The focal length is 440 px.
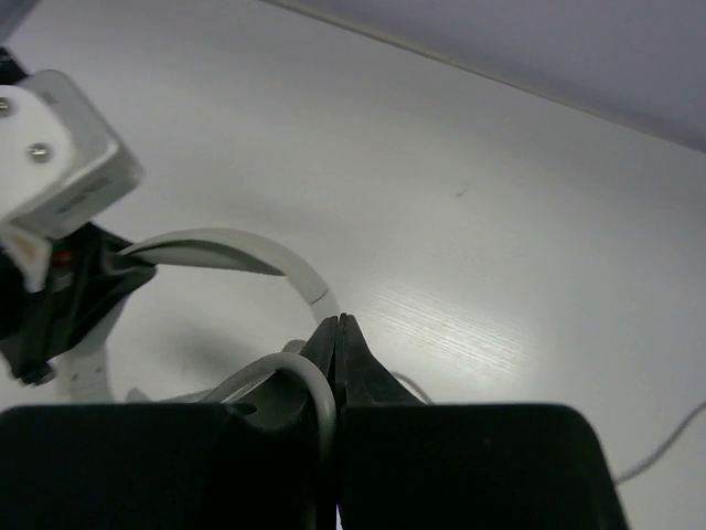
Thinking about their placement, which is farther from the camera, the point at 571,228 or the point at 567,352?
the point at 571,228

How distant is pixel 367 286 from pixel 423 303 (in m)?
0.065

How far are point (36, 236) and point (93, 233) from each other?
3.4 cm

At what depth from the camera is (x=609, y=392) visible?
1.559 feet

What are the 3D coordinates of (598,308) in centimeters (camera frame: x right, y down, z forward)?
(28.4, 4.7, 50.5)

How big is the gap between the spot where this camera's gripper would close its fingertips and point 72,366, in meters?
0.222

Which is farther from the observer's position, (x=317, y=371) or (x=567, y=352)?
(x=567, y=352)

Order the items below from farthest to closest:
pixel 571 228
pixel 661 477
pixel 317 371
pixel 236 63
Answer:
pixel 236 63 → pixel 571 228 → pixel 661 477 → pixel 317 371

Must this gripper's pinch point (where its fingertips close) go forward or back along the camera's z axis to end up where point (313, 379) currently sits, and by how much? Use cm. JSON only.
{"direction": "back", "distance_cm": 6.0}

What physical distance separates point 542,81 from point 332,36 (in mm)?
299

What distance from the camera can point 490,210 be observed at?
21.24 inches

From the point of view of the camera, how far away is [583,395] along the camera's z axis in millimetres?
473

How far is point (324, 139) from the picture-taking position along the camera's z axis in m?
0.559

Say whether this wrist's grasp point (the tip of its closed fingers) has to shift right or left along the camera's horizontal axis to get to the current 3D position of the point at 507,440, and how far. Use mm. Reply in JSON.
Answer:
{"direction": "right", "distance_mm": 16}

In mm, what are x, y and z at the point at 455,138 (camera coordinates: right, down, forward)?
(131, -170, 570)

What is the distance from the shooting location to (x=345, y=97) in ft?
1.909

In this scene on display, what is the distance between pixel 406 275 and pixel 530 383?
180mm

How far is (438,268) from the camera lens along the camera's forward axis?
1.678ft

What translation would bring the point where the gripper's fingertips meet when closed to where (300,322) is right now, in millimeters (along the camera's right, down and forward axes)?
(-55, 41, 334)

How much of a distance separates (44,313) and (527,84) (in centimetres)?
62.8

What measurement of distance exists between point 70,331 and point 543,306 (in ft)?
1.510

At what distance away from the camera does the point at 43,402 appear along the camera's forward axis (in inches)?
17.43

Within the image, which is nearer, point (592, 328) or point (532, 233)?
point (592, 328)

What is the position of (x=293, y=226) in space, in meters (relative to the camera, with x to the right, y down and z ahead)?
(-0.073, -0.049, 0.519)

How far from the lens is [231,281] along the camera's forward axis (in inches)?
19.46

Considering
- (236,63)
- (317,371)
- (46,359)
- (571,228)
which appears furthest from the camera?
(236,63)

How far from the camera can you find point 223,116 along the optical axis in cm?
56.2
